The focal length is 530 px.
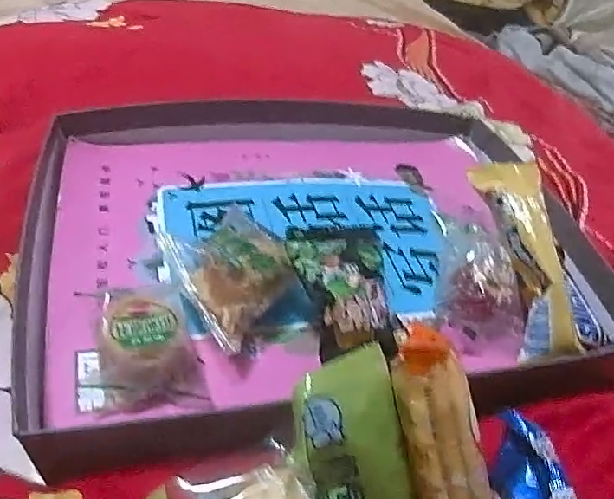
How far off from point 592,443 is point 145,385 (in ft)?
0.655

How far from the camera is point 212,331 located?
0.693 ft

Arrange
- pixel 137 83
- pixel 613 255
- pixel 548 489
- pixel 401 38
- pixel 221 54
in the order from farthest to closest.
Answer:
pixel 401 38
pixel 221 54
pixel 137 83
pixel 613 255
pixel 548 489

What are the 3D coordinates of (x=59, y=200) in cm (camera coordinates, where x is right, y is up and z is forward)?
(-13.5, 3.4, 27.4)

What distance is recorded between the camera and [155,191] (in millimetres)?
300

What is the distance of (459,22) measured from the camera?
158.2 cm

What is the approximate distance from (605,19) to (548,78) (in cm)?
38.3

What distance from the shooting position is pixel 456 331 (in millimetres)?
253

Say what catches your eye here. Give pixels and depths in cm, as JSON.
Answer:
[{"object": "green plastic pouch", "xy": [348, 469], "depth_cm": 16.6}]

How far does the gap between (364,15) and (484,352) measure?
2.087 feet

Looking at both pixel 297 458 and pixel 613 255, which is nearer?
pixel 297 458

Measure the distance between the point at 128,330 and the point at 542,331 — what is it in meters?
0.180

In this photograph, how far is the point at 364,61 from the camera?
0.532 m

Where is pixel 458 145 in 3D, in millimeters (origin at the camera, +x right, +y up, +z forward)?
(110, 82, 388)

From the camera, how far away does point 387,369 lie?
172 millimetres

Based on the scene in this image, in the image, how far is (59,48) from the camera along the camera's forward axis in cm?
45.4

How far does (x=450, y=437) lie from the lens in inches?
5.86

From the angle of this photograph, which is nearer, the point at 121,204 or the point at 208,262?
the point at 208,262
